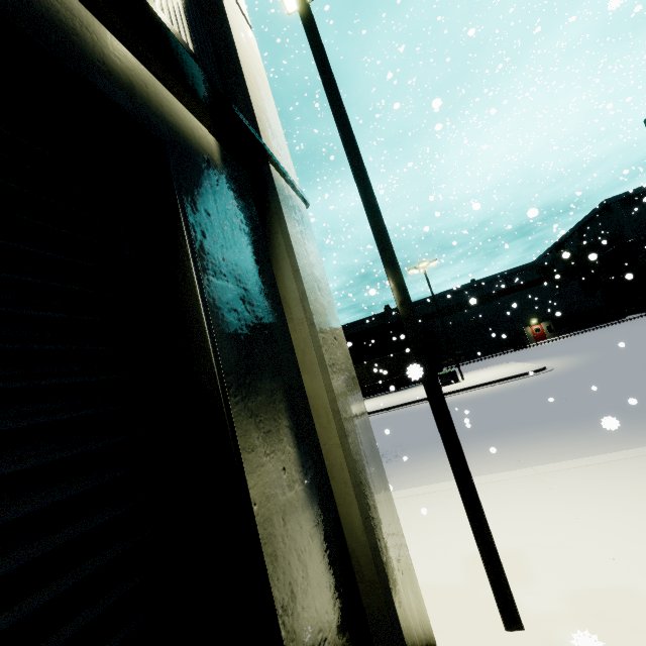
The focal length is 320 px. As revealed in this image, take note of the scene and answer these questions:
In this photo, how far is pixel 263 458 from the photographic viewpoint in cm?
172

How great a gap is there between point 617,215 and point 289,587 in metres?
59.1

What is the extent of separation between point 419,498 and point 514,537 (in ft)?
7.72

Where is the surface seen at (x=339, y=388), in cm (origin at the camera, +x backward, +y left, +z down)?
(-268, -14, 54)

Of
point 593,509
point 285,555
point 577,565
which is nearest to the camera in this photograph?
point 285,555

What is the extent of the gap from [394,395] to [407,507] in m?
23.8

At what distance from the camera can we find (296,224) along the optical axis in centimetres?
307

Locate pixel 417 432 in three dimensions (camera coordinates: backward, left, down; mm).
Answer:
(-13805, -4034, 4681)

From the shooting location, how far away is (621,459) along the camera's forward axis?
5945 mm

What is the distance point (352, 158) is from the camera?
414cm

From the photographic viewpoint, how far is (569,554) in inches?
157

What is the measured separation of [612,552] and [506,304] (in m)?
48.2

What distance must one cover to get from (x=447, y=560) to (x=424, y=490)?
8.34ft

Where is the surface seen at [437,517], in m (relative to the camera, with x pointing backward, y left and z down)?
(-5.79, -2.05, 3.48)

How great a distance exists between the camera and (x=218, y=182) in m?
2.29

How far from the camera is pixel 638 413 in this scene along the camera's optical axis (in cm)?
873

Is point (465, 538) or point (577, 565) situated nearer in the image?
point (577, 565)

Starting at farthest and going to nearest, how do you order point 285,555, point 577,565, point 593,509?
point 593,509
point 577,565
point 285,555

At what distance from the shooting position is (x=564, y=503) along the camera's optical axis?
510 centimetres

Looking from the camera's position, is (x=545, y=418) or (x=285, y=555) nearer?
(x=285, y=555)

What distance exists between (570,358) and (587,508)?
21860 mm

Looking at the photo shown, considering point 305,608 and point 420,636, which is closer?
point 305,608

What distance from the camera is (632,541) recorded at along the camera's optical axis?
3.91 meters
